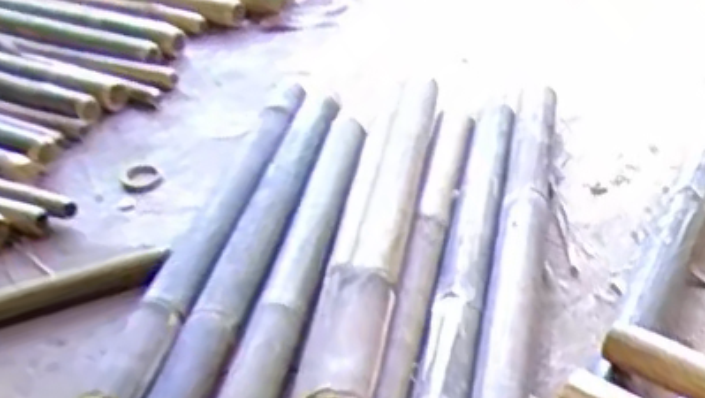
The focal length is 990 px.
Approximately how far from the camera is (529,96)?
1.360m

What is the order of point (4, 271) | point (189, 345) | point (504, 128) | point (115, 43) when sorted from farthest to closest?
point (115, 43) → point (504, 128) → point (4, 271) → point (189, 345)

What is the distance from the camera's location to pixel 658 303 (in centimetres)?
101.1

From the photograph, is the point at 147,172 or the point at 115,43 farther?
the point at 115,43

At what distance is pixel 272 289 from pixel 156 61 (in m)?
0.617

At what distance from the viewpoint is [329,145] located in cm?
127.5

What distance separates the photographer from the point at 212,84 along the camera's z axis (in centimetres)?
145.8

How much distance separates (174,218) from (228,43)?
0.404 metres

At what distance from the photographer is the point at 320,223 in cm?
111.6

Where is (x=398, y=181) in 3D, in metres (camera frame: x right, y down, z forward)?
(0.055, -0.021, 1.184)

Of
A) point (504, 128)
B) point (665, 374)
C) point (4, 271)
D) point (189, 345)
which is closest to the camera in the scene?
point (665, 374)

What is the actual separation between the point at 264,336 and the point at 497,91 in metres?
0.519

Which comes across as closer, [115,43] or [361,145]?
[361,145]

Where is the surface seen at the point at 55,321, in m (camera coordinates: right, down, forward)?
(-0.324, 0.133, 1.101)

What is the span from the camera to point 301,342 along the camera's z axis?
3.316 ft

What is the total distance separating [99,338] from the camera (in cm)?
106.2

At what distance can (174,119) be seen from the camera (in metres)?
1.416

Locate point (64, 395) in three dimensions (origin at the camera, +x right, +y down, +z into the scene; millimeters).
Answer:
(-288, 196, 1006)

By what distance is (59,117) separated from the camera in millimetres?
1441

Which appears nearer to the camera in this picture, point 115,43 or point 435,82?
point 435,82

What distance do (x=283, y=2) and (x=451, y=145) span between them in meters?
0.513

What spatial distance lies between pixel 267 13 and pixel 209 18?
9.8 cm

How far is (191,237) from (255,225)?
0.077 m
